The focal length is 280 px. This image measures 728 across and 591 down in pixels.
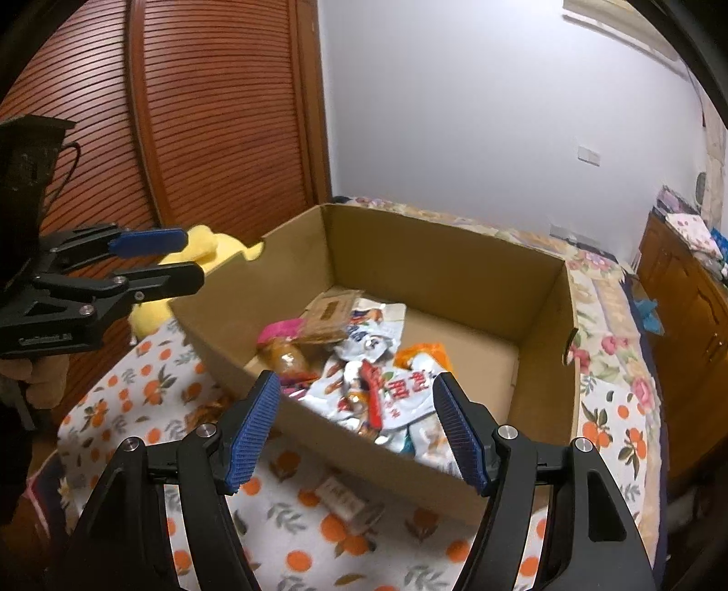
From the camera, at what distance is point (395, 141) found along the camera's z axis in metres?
1.793

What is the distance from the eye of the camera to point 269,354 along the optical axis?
0.890 ft

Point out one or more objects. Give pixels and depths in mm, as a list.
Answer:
- small pale pack (341, 499): 172 mm
- orange packet (421, 353): 267 mm
- orange-print cloth (136, 392): 253 mm
- open cardboard box (432, 269): 316 mm
- slatted wooden door (204, 114): 629 mm
- brown biscuit pack (330, 314): 300 mm

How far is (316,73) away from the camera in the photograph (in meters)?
1.536

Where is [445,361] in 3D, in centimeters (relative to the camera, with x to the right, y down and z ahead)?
(8.6, 6.9, 28.2)

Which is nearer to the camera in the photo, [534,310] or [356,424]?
[356,424]

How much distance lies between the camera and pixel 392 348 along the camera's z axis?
0.292 meters

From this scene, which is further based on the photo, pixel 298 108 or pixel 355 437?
pixel 298 108

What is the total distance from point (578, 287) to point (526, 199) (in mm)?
1039

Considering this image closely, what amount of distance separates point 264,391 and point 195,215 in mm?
858

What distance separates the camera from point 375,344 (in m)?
0.273

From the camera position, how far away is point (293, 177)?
43.29 inches

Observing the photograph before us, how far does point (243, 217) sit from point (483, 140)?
153.1cm

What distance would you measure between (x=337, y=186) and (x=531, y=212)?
1545 millimetres

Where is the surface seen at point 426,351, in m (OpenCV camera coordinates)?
(0.066, 0.059, 0.288)

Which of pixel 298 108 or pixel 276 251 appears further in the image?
pixel 298 108

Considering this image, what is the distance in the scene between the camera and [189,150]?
639mm

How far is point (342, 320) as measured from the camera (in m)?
0.285
